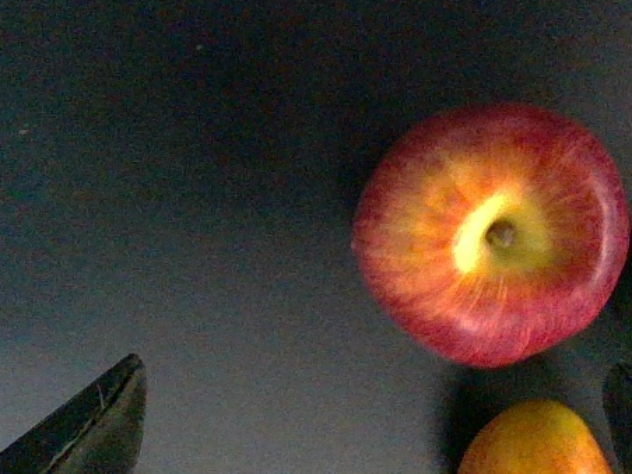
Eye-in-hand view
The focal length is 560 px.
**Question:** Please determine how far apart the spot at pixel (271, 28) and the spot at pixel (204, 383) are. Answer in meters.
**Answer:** 0.137 m

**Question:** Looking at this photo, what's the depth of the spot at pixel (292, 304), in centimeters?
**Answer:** 21.1 cm

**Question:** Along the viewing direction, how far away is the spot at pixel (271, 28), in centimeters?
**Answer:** 21.3 cm

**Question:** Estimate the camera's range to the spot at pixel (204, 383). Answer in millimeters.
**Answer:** 211 mm

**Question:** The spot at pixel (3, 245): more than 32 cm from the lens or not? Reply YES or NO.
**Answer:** NO

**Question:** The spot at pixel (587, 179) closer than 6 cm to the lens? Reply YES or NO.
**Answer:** NO

